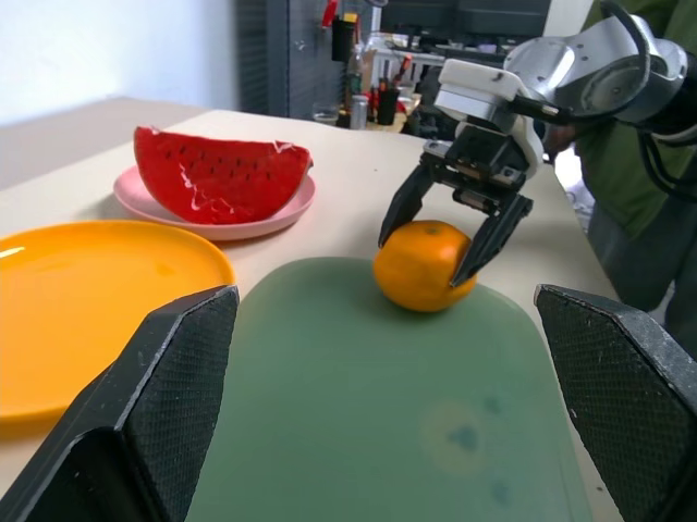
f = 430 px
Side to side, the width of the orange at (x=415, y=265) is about 2.2 in.
